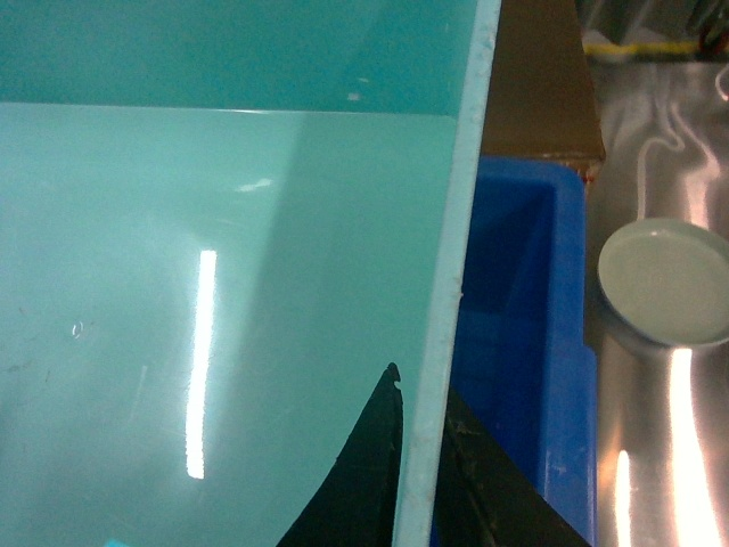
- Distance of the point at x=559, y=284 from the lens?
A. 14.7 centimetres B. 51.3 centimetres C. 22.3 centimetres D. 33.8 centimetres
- C
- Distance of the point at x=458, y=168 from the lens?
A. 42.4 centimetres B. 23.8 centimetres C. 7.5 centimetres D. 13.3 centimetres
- C
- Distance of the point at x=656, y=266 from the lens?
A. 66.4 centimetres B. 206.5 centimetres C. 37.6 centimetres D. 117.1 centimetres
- A
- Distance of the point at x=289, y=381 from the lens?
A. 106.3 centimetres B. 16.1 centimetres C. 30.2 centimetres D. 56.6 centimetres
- B
